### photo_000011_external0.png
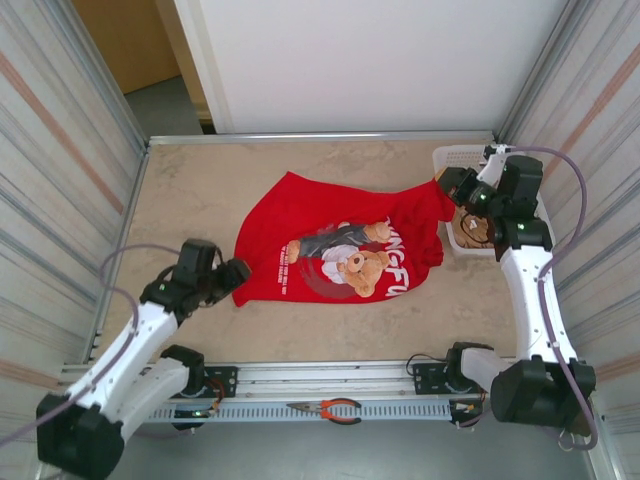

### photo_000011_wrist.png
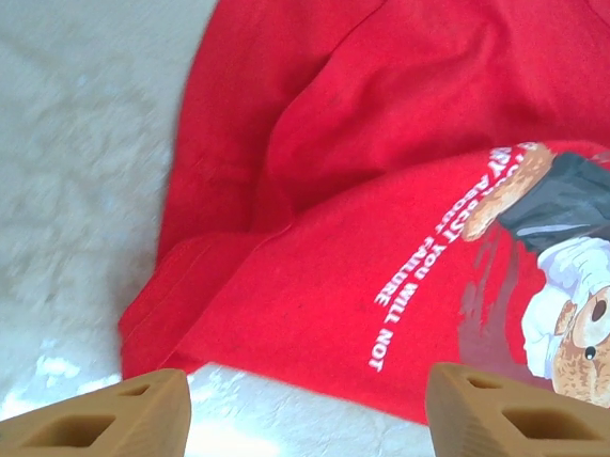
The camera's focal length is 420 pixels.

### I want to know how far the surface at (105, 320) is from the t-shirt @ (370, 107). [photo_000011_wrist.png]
~5.7 inches

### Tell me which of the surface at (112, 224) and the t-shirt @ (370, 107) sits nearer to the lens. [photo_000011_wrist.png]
the surface at (112, 224)

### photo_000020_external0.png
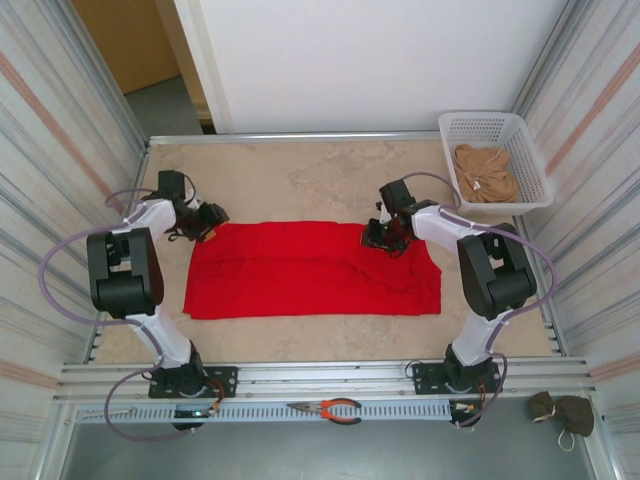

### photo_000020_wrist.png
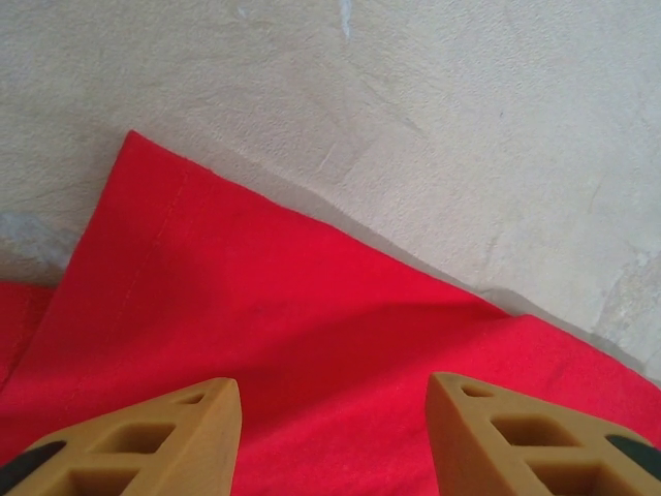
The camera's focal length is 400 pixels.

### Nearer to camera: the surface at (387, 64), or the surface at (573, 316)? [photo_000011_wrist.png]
the surface at (387, 64)

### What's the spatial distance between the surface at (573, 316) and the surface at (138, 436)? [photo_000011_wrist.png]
~12.9 inches

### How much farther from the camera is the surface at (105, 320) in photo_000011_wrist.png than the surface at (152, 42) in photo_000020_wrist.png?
2.2 inches

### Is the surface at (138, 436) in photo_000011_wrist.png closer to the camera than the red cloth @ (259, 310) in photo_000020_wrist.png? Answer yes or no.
yes

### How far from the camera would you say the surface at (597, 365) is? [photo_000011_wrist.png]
~12.6 inches

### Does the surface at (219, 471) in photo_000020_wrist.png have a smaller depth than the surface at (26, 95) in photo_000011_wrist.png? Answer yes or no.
yes

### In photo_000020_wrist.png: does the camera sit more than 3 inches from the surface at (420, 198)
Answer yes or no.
yes

